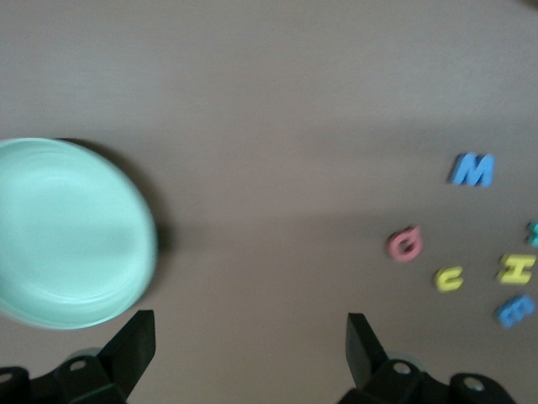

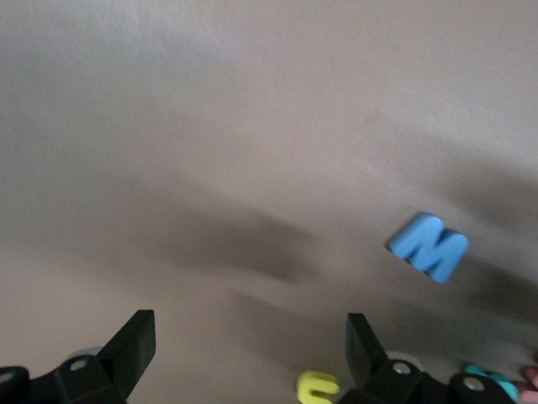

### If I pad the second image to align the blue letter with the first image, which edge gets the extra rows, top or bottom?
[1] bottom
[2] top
[1] bottom

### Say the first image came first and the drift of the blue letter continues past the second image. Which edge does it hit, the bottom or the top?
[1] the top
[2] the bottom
[2] the bottom

